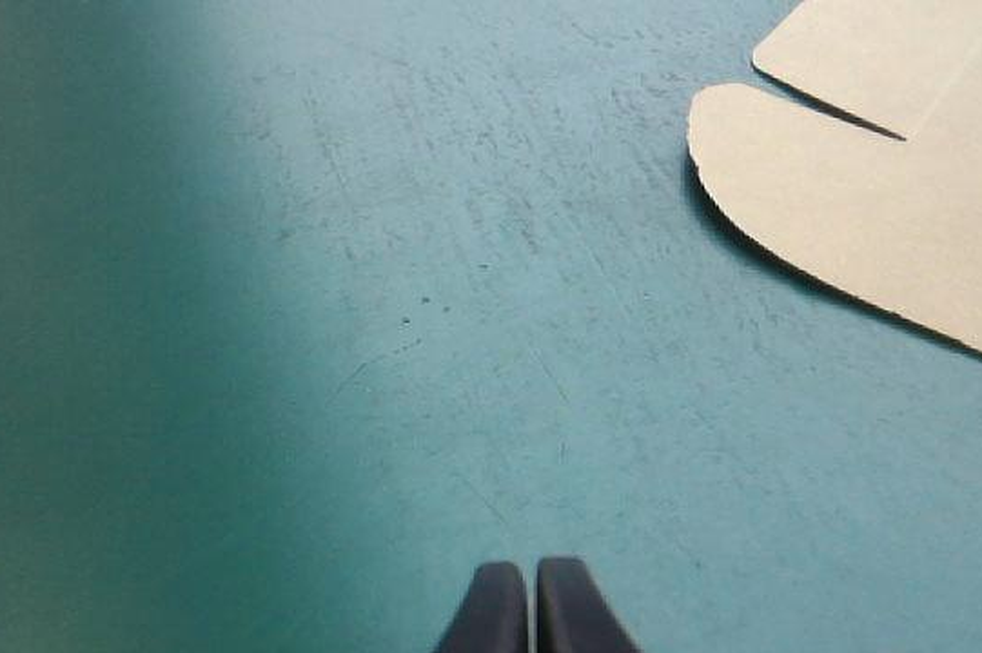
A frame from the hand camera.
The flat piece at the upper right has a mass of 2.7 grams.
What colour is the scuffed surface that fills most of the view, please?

The scuffed surface is blue-green.

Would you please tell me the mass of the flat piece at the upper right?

The flat piece at the upper right has a mass of 2.7 grams.

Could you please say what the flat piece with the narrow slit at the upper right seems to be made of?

It seems to be made of cardboard.

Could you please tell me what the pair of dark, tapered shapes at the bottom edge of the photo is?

The gripper's fingers

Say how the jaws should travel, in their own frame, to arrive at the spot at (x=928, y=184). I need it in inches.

Right: 7.2 inches, up: 0.6 inches, forward: 12.0 inches.

